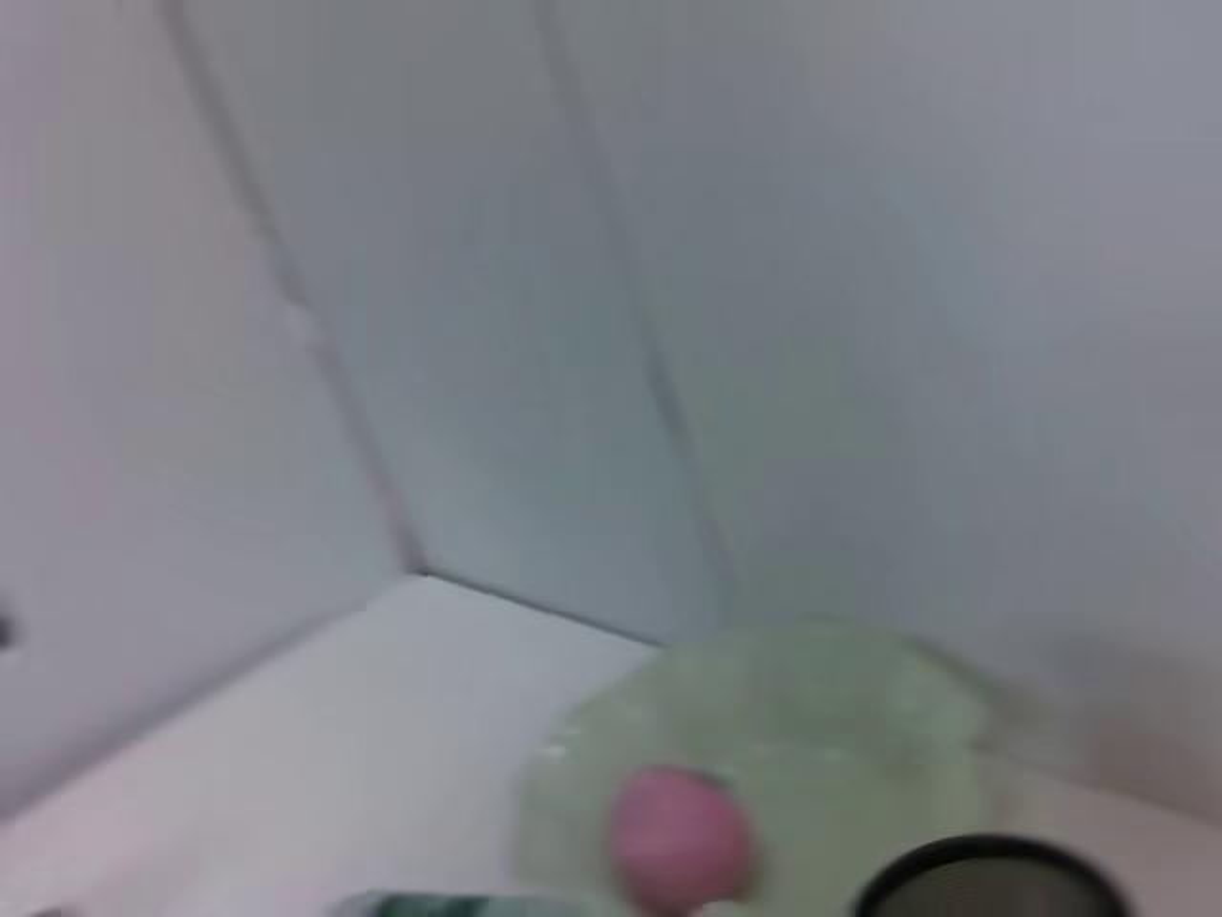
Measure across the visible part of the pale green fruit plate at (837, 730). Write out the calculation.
Actual span ~ 21.5 cm
Edges: (531, 764), (977, 773)
Span in the image = sqrt((977 - 531)**2 + (773 - 764)**2) = 446 px
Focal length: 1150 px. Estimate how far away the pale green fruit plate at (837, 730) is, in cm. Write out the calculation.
Distance = focal length * actual span / span in the image = 1150 * 21.5 / 446 = 55.4 cm
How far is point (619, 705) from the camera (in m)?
0.606
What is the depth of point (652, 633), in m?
0.712
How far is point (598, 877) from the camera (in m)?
0.498
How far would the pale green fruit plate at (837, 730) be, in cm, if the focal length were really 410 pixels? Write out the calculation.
Distance = focal length * actual span / span in the image = 410 * 21.5 / 446 = 19.8 cm
